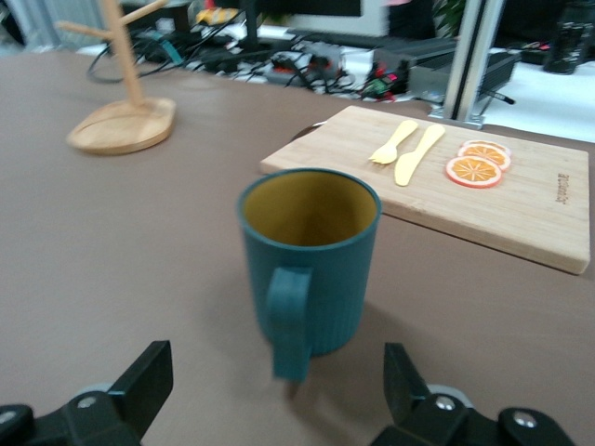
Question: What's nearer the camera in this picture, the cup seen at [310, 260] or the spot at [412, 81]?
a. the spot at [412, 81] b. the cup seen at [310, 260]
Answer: b

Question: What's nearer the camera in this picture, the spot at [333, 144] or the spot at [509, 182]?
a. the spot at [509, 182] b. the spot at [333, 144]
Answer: a

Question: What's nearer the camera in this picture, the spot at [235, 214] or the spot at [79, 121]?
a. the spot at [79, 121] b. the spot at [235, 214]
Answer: b

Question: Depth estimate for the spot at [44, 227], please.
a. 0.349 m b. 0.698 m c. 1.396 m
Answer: a

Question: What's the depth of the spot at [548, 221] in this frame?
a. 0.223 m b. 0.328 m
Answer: b

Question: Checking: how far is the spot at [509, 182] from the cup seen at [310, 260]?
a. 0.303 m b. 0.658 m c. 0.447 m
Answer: a

